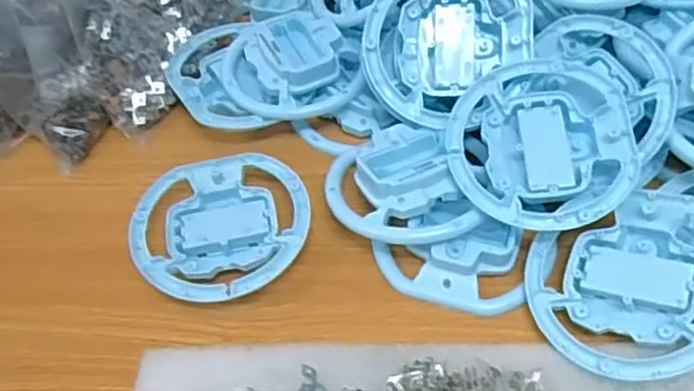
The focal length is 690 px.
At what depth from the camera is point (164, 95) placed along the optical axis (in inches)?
19.35

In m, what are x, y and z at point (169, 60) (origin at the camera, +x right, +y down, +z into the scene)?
(-0.129, -0.098, 0.501)

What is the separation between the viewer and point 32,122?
48.6 cm

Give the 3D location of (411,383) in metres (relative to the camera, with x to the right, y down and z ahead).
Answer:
(0.032, 0.093, 0.342)

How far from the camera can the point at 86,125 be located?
47.7 centimetres

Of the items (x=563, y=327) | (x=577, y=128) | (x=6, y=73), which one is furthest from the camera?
(x=6, y=73)

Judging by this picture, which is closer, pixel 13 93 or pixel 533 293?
pixel 533 293

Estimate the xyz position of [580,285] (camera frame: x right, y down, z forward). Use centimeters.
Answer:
(12.6, 4.8, 37.1)

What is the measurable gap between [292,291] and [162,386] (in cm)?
8.8

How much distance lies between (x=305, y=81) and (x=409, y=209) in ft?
0.421

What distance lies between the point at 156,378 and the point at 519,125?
0.247 m

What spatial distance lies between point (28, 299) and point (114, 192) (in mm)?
88

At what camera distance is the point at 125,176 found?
47.2cm

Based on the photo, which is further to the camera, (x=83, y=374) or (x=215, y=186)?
(x=215, y=186)

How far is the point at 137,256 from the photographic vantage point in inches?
15.75

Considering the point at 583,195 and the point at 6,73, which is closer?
the point at 583,195

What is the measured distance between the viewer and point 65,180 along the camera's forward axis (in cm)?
47.3

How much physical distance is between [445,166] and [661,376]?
15.4 centimetres

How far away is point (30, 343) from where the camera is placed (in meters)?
0.398

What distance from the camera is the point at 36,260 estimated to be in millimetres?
438

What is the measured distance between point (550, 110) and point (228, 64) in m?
0.225

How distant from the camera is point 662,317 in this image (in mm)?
349

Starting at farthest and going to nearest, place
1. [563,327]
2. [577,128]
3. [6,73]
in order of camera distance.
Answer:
[6,73]
[577,128]
[563,327]
